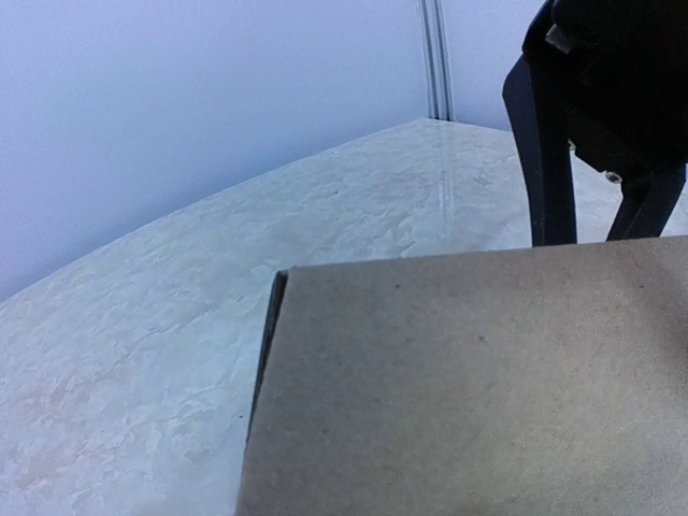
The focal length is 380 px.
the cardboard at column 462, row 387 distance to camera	1.9 in
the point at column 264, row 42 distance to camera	16.1 in
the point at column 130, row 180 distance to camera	14.8 in
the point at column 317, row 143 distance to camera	20.2 in
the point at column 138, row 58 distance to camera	13.0 in
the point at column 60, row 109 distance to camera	11.7 in
